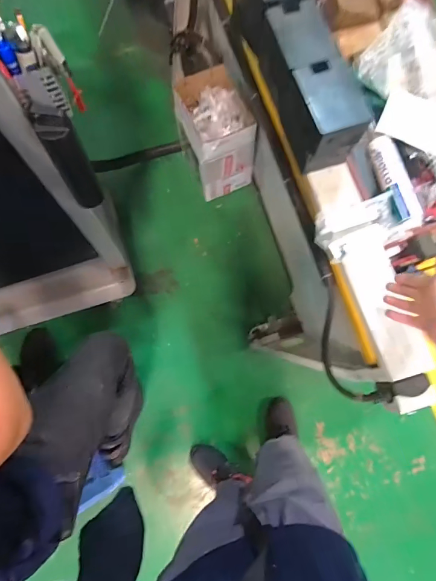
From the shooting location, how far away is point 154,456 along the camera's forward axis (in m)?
1.27

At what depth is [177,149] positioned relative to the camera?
1.57m

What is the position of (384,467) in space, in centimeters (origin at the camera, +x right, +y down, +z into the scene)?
(59.0, 62.7, 127.8)

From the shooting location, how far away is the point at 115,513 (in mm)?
722

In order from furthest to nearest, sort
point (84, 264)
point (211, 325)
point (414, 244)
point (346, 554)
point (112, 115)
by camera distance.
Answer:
1. point (112, 115)
2. point (211, 325)
3. point (84, 264)
4. point (414, 244)
5. point (346, 554)

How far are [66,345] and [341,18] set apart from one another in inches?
51.27

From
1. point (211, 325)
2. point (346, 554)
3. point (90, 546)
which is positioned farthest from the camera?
point (211, 325)

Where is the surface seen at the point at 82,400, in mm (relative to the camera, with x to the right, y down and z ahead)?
(-305, 248, 809)

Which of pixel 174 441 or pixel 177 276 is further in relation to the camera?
pixel 177 276

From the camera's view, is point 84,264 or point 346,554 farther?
point 84,264

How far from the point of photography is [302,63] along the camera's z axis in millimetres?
651

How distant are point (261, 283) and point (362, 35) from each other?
0.87m

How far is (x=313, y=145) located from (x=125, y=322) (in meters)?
1.03

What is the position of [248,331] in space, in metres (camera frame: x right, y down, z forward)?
(0.121, 0.165, 1.440)

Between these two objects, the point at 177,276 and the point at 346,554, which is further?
the point at 177,276

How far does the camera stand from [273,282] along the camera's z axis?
58.32 inches

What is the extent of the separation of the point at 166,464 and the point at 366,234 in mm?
1044

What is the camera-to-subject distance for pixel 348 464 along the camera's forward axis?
50.86 inches

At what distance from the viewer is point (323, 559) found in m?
0.45

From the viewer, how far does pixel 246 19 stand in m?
0.81

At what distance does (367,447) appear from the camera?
129.6 centimetres

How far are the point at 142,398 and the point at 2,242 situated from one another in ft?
2.30

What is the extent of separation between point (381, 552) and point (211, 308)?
1.03 meters
